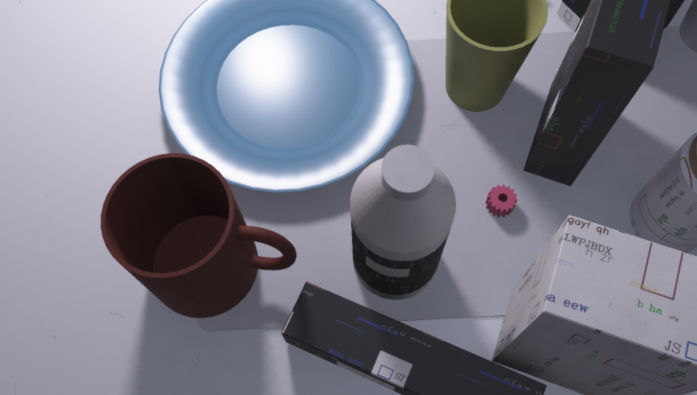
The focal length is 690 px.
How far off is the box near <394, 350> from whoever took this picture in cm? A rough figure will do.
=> I'd estimate 49 centimetres.
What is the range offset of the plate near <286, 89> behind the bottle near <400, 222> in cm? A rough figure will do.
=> Around 19 centimetres deeper.
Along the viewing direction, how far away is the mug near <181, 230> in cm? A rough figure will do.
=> About 56 centimetres from the camera.
